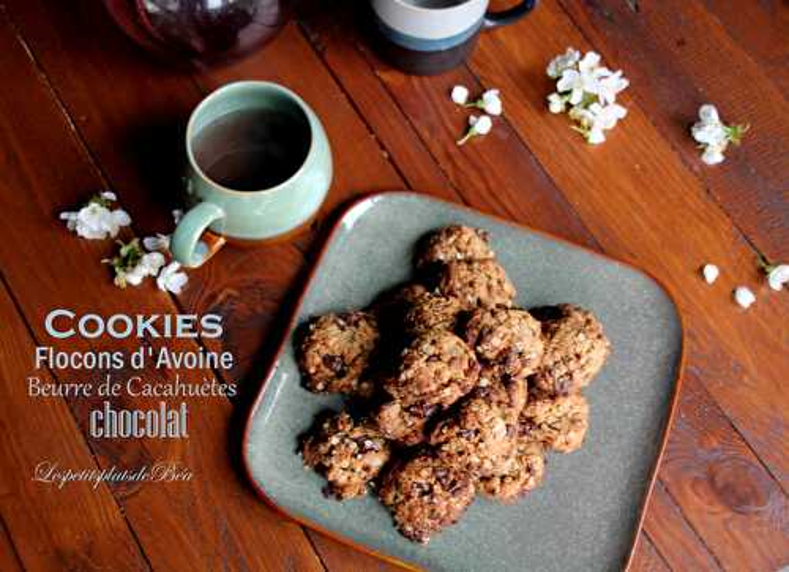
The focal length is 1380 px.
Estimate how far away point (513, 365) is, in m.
0.770
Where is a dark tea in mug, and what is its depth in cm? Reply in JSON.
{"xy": [253, 147], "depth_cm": 79.0}
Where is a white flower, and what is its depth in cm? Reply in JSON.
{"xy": [97, 222], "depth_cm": 82.2}
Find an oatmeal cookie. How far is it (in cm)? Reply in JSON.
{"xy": [483, 430], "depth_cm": 75.6}
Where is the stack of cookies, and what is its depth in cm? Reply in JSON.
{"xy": [447, 387], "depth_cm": 75.4}
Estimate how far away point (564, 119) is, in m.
0.868
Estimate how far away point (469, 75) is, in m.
0.870
